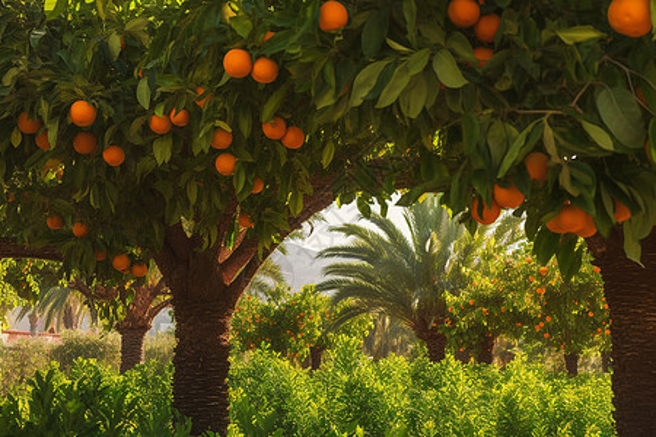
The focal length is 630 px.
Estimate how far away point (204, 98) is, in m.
2.477
